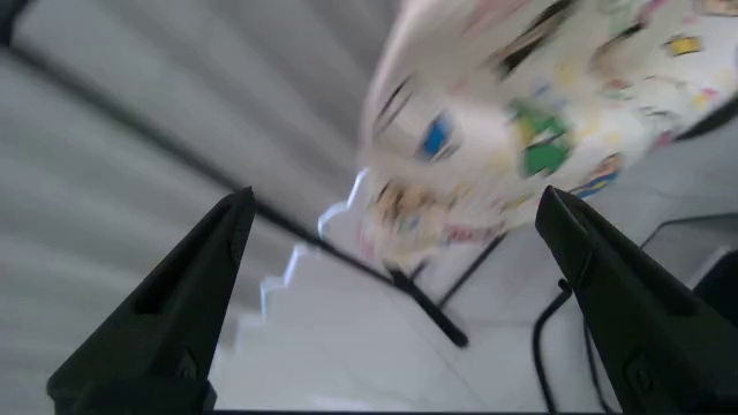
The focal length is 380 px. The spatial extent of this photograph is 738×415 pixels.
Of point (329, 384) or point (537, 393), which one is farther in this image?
point (329, 384)

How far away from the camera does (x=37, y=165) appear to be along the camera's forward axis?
973 millimetres

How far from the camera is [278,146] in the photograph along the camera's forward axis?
1.35m

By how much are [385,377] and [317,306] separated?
40.5cm

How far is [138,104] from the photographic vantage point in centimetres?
103.4

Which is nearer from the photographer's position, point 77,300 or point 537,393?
point 537,393

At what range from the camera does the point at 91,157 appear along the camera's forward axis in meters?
1.04

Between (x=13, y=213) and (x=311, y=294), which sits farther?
(x=311, y=294)

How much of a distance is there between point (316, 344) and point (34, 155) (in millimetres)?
1025

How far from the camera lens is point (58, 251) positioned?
3.570ft

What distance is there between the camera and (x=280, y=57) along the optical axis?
47.01 inches

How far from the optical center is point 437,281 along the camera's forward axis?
1220 mm

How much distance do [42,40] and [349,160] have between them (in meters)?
1.01

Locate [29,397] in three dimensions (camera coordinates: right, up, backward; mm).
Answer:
(-1158, -638, -1248)

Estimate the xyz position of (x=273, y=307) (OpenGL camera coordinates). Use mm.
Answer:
(-402, -413, -1571)

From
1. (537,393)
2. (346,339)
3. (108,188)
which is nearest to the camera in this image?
(537,393)

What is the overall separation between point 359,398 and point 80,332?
3.163 feet

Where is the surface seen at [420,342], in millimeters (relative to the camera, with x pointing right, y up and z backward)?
(158, -415, -1160)

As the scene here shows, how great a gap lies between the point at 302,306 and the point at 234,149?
66.1 cm

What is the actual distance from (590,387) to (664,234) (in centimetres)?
40.7

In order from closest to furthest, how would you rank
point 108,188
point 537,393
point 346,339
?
point 537,393 < point 108,188 < point 346,339

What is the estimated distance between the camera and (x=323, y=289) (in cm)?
147.0

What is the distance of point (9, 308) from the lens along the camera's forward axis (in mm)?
1083
